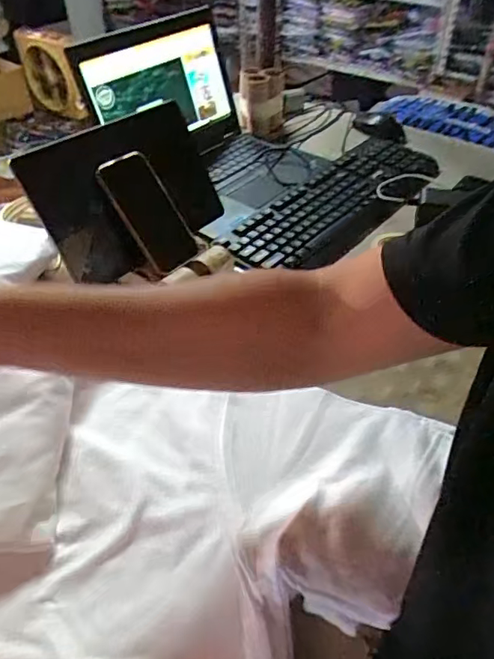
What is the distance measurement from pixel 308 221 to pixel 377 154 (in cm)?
24.0

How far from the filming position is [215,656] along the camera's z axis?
340mm

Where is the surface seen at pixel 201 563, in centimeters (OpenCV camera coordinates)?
(-3.3, 17.3, 38.3)

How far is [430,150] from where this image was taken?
0.938 m

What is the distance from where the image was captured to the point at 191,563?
0.384 m

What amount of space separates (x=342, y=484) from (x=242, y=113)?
2.634 feet

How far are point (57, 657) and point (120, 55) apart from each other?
2.544 ft

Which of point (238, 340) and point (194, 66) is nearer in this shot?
point (238, 340)

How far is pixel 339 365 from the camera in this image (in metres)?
0.360

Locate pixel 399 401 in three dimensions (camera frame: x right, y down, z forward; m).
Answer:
(0.155, 0.073, 0.526)

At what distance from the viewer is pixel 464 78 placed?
7.968ft

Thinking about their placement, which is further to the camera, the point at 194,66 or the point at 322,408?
the point at 194,66

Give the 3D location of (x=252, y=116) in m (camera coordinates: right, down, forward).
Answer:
(0.011, -0.404, 0.983)

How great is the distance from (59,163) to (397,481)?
47.1 centimetres

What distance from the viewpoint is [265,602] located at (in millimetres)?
346

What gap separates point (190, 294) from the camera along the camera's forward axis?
357 millimetres

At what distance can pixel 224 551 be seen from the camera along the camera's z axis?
1.260ft

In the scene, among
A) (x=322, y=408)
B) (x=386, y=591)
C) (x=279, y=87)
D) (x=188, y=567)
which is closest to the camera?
(x=386, y=591)

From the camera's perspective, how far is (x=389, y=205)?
772mm

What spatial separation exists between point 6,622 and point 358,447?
0.299 meters

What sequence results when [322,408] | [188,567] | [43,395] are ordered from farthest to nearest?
[322,408] > [43,395] > [188,567]

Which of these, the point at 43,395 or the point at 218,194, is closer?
the point at 43,395

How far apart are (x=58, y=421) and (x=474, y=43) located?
2.673m
